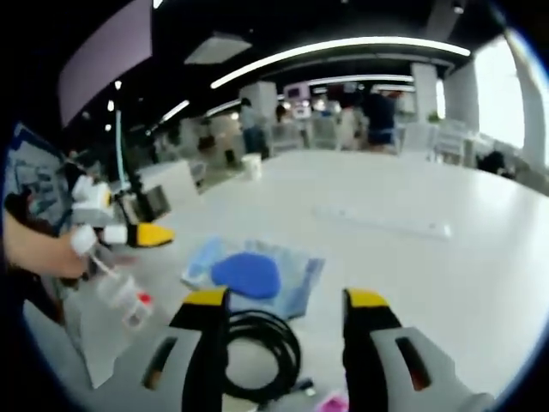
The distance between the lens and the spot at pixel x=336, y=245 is 29.3 cm.
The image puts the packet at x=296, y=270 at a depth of 24.3 cm.
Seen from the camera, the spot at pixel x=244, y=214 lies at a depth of 44.0 cm.
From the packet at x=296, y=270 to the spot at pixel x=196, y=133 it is 507.5 cm.
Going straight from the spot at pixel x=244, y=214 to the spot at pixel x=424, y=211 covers 42.8 cm.
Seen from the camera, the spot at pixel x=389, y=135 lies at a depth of 194.1 cm.
